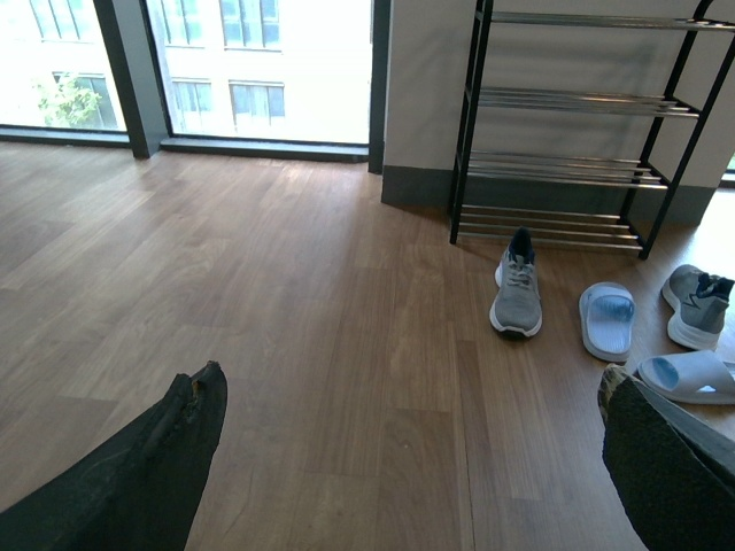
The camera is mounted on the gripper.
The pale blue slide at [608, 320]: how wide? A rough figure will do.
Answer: around 10 cm
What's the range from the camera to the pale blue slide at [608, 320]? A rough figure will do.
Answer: around 86 cm
